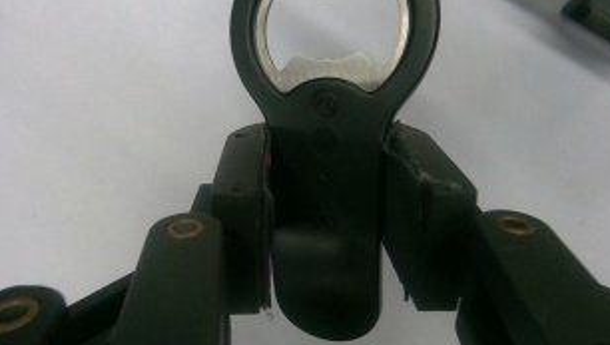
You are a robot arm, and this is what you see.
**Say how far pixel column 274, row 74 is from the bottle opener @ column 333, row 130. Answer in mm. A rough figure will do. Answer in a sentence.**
The real-world distance between pixel column 274, row 74 and the bottle opener @ column 333, row 130 is approximately 18 mm.

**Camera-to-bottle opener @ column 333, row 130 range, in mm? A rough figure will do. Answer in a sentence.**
Relative to the camera, the bottle opener @ column 333, row 130 sits at a depth of 90 mm.

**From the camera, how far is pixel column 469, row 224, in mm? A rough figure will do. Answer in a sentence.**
Looking through the camera, pixel column 469, row 224 is about 77 mm away.

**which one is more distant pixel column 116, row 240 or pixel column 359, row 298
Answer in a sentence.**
Depth comparison of pixel column 116, row 240 and pixel column 359, row 298: the farther is pixel column 116, row 240.

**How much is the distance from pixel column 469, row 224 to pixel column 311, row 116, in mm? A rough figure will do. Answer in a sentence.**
From pixel column 469, row 224 to pixel column 311, row 116 it is 37 mm.

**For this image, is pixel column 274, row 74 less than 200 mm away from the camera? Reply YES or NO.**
YES

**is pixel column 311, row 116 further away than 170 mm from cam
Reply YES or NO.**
NO

